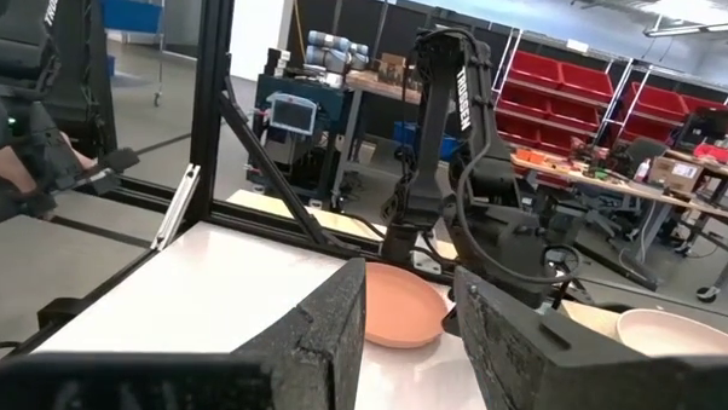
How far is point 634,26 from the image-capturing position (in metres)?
4.16

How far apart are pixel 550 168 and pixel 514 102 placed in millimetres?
1151

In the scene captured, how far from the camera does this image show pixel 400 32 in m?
3.80

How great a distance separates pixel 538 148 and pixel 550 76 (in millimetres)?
676

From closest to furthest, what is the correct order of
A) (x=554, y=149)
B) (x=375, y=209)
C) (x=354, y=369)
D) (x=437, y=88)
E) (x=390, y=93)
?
(x=354, y=369)
(x=437, y=88)
(x=390, y=93)
(x=375, y=209)
(x=554, y=149)

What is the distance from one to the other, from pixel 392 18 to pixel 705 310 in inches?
135.15

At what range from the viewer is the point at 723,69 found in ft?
13.44

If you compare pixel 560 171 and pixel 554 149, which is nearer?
pixel 560 171

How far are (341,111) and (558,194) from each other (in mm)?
1751

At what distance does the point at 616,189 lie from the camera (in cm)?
273.6

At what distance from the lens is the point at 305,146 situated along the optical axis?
2.83m

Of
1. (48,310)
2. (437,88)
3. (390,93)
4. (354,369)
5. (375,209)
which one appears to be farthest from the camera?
(375,209)

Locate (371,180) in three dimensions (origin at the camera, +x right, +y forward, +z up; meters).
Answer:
(0.071, 3.589, 0.221)

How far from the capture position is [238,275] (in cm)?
56.5

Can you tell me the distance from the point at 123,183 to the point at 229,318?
39.7cm

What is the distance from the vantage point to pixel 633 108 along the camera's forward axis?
3.64 metres

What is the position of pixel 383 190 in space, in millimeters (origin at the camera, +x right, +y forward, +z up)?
(177, 3485, 129)

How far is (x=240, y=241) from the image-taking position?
2.122ft

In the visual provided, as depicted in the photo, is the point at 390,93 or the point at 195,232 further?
the point at 390,93

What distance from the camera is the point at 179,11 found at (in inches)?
180.48

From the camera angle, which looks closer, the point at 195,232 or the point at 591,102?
the point at 195,232

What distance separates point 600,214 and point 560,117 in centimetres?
95.4

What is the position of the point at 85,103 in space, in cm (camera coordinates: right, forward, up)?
(-45.7, 63.7, 16.6)
